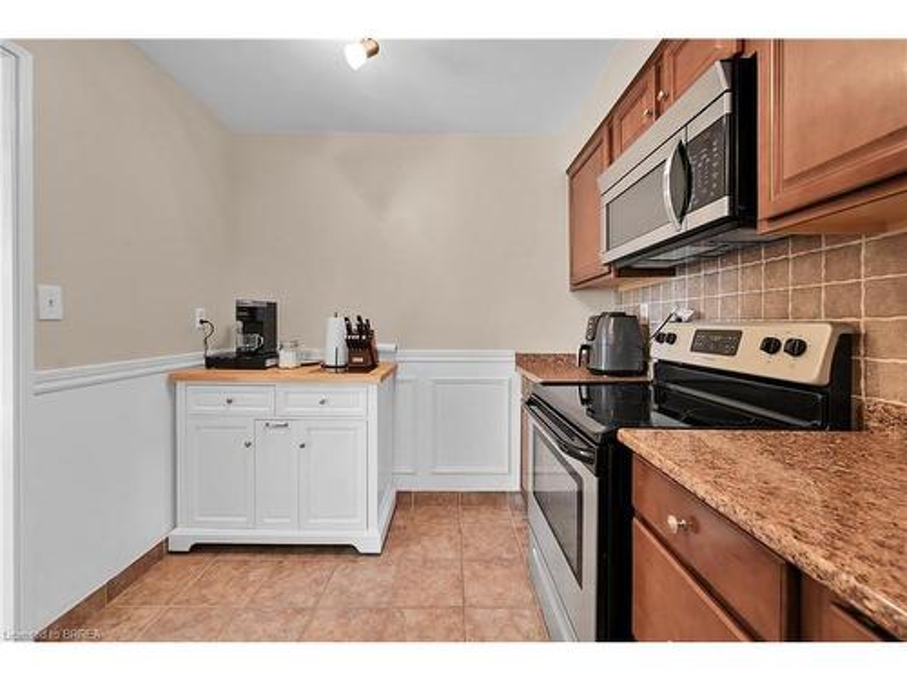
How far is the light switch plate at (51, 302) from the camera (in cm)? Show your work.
Edges: (50, 284), (50, 321)
True span ≈ 12.3 cm
Apparent span = 321 − 284 = 37 px
Focal length ≈ 470 px
Distance = focal length × true span ÷ apparent span = 470 × 12.3 ÷ 37 = 156.2 cm
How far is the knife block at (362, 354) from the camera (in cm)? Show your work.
Edges: (362, 333), (362, 372)
True span ≈ 20.4 cm
Apparent span = 372 − 333 = 39 px
Distance = focal length × true span ÷ apparent span = 470 × 20.4 ÷ 39 = 245.8 cm
